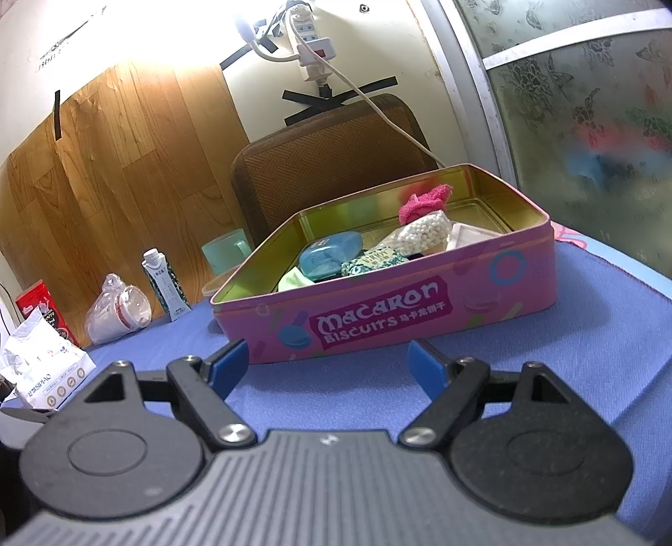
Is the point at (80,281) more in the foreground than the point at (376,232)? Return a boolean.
False

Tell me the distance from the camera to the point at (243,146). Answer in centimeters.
Along the camera's viewing axis, the point at (243,146) is 53.5 centimetres out.

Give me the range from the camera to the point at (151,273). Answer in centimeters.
Along the camera's viewing axis, the point at (151,273) is 48.5 centimetres out.

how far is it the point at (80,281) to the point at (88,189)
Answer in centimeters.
The real-world distance between the point at (80,281) and the point at (88,189) is approximately 22.4 centimetres.

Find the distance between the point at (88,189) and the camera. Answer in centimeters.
The point at (88,189) sits 51.5 centimetres from the camera.

